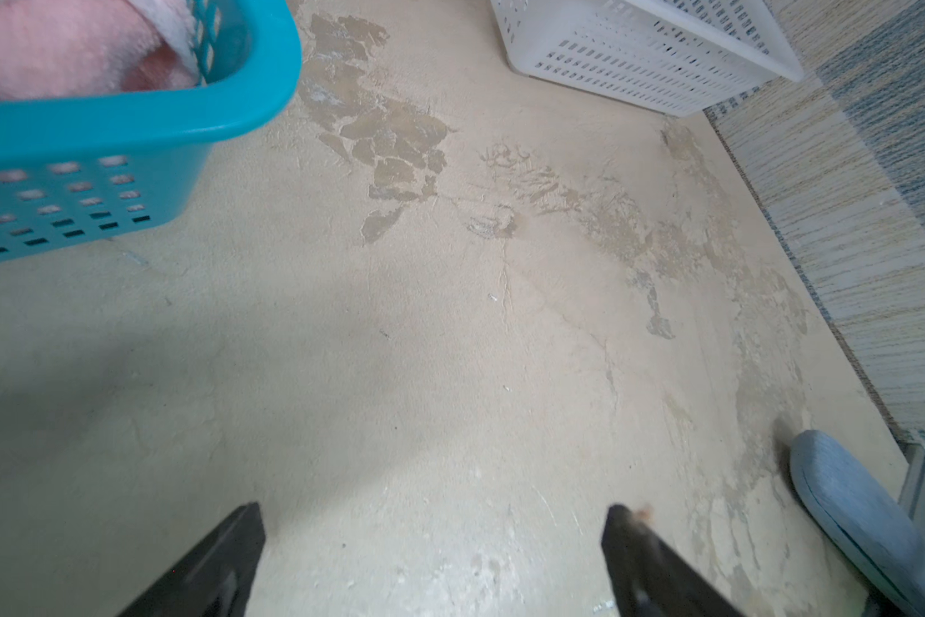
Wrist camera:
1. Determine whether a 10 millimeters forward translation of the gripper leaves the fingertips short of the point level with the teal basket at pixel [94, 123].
yes
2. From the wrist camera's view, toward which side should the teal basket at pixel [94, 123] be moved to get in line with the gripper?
right
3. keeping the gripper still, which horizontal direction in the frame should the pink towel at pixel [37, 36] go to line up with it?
right
